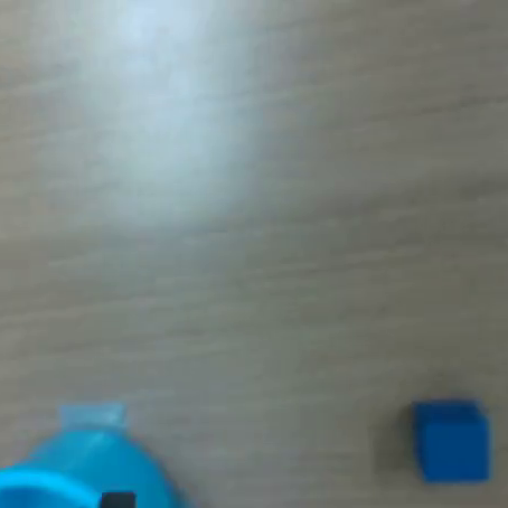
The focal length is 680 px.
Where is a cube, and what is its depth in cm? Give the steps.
Position in the image: (451, 427)
Endpoints: (450, 399), (454, 482)
Span in the image = √((454 − 450)² + (482 − 399)²) = 83 px
Actual span ≈ 3.5 cm
Distance from the camera = focal length × actual span ÷ span in the image = 680 × 3.5 ÷ 83 = 28.7 cm
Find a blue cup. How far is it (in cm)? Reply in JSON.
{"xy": [60, 478], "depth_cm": 25.4}
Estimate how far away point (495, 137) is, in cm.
28.5
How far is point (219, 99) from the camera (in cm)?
30.3
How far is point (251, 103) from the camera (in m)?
0.301
